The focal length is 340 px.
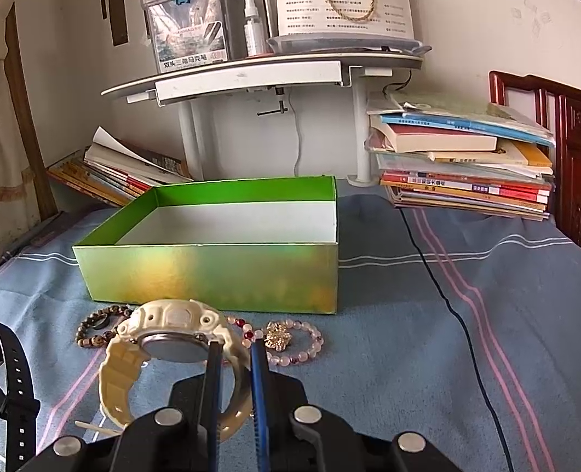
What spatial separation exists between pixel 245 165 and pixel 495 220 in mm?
526

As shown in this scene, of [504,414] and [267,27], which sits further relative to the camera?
[267,27]

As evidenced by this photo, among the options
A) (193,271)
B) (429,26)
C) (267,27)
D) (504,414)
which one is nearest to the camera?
(504,414)

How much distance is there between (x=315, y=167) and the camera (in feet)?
2.414

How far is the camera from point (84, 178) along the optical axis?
603 mm

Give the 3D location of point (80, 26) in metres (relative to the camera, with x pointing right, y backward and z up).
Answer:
(-0.477, -0.583, 0.532)

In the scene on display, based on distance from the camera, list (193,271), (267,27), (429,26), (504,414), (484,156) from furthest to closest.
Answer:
(429,26) → (267,27) → (484,156) → (193,271) → (504,414)

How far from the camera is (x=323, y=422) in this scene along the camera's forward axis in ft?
0.227

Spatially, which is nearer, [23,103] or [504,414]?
[504,414]

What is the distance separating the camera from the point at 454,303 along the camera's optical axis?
30.6 centimetres

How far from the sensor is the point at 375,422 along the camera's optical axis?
0.198m

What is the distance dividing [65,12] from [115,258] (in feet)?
2.423

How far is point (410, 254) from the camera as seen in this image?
0.400m

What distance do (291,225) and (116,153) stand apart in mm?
374

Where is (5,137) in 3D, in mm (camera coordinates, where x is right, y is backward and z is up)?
(-489, -418, 193)

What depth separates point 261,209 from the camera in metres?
0.483

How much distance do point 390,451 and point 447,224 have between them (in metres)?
0.451

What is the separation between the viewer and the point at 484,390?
210 millimetres

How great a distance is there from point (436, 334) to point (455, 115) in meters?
0.317

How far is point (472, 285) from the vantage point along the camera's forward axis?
0.330 metres

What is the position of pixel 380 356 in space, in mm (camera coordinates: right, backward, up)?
(75, -256, -95)

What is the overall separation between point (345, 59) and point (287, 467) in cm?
43.2
